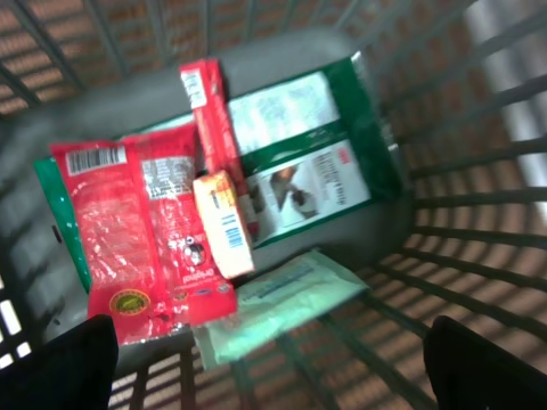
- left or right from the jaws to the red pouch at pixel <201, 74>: Left
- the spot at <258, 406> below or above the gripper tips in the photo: Below
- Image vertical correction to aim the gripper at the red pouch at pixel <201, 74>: Up
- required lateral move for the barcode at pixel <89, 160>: Left
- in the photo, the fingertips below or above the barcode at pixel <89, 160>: Below
